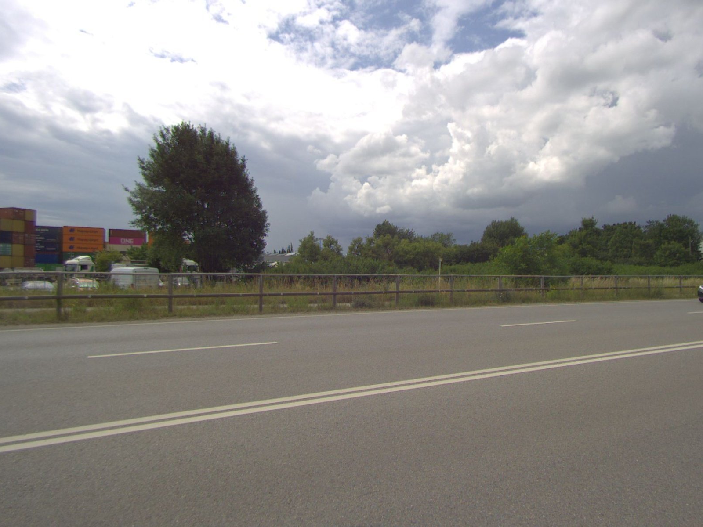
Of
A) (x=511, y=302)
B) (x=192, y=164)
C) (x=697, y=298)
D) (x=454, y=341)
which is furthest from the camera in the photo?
(x=192, y=164)

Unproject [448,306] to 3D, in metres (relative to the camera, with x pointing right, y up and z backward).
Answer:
(3.31, -1.42, -14.72)

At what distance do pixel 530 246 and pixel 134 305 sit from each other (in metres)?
21.7

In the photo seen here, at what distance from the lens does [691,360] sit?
22.5 feet

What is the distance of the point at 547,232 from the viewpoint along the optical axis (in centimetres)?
2575

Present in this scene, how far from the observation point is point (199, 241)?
32.6 metres

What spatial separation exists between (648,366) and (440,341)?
11.0 ft

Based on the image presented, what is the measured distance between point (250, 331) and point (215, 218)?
1085 inches

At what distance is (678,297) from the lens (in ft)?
66.0

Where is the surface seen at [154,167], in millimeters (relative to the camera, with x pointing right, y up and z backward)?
(-14952, 6985, -33221)

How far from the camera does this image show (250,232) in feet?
116

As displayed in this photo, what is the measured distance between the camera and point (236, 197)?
34443 millimetres

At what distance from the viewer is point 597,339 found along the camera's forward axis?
881cm

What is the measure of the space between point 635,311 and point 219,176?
28.5 metres

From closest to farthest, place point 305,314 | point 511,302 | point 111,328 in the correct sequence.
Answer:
point 111,328 → point 305,314 → point 511,302

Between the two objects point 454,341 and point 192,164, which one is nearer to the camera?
point 454,341

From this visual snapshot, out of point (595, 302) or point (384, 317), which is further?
point (595, 302)

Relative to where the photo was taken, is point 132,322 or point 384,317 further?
point 384,317

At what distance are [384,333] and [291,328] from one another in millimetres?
2164

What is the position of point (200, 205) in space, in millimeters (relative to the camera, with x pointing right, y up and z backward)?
(-11478, 4260, -33169)

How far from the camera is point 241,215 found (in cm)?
3507

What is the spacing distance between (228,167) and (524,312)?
28.1 m

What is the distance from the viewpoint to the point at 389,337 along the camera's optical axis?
8.92 meters
